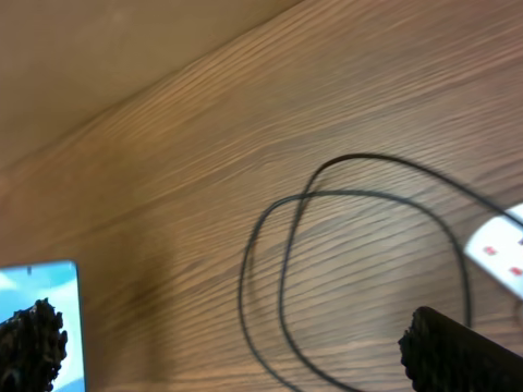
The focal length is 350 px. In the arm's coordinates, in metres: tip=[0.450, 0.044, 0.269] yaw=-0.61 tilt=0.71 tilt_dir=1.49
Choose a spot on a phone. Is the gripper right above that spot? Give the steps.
Phone: pixel (9, 286)
Going straight down, the gripper lands at: (355, 274)
Offset right in the image ≈ -0.246 m
Offset up in the image ≈ -0.007 m
Image right, in the arm's axes = (cos(yaw), sin(yaw)) = (cos(-0.61), sin(-0.61)) = (0.820, -0.573)
Image up, in the arm's axes = (-sin(yaw), cos(yaw)) = (0.573, 0.820)
Move = offset right · image right + offset up · image up = -0.246 · (0.820, -0.573) + (-0.007) · (0.573, 0.820) = (-0.206, 0.135) m
Goal = tip + move = (0.450, 0.044) + (-0.206, 0.135) = (0.244, 0.179) m
Distance to move = √((-0.206)² + 0.135²) = 0.246 m
Lined up (within 0.02 m)? 0.246 ≥ 0.02, so no
